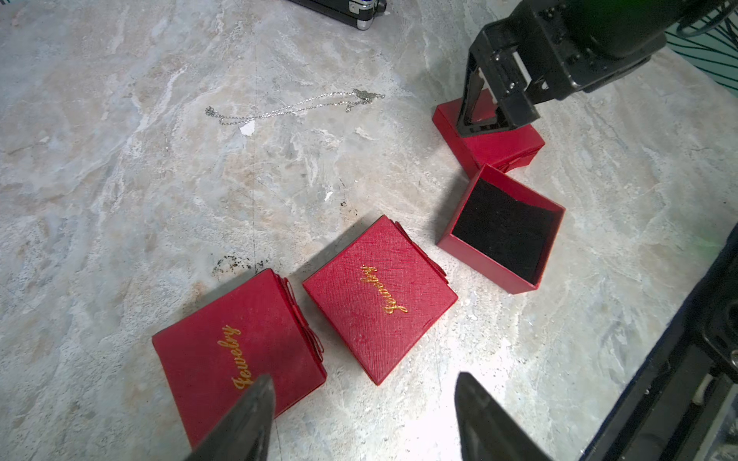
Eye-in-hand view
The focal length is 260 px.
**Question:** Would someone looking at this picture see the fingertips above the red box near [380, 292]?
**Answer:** No.

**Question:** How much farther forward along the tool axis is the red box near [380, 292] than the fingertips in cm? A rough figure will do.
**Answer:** 9 centimeters.

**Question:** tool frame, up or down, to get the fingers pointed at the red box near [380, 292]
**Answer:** Down.

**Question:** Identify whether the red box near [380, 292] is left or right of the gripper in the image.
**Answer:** Right.

